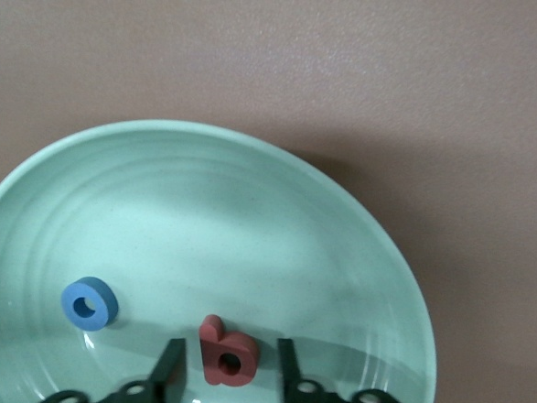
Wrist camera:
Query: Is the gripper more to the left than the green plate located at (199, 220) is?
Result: no
